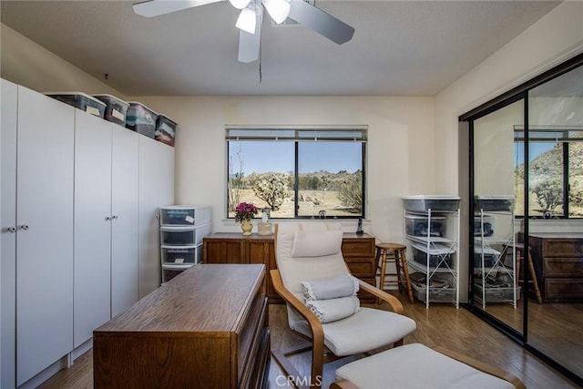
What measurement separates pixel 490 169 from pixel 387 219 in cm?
132

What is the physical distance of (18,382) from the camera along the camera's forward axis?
5.46 ft

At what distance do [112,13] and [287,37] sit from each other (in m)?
1.35

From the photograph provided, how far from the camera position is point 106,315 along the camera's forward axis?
2.39 meters

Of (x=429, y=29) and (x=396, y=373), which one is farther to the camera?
(x=429, y=29)

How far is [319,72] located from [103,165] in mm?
2324

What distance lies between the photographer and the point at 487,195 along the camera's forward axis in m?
2.91

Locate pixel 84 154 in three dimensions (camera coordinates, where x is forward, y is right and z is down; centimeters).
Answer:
(215, -166, -32)

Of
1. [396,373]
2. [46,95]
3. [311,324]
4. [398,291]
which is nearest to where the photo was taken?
[396,373]

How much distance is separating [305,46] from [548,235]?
2.57m

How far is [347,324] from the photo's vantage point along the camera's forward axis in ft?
6.43

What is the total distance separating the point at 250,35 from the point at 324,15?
52cm

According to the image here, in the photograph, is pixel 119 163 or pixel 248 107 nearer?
pixel 119 163

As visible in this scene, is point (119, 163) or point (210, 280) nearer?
point (210, 280)

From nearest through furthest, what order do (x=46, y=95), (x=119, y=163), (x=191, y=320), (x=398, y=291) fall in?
1. (x=191, y=320)
2. (x=46, y=95)
3. (x=119, y=163)
4. (x=398, y=291)

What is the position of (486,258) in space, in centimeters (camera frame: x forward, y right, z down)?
(291, 212, 69)

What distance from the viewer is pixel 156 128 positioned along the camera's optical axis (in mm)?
3295

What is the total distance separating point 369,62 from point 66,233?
10.0ft

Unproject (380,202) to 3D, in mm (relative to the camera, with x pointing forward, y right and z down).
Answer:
(3738, 1235, 114)

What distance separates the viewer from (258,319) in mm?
1634

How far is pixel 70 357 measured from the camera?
6.77 feet

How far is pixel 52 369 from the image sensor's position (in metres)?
1.94

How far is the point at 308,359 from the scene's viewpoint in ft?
6.98
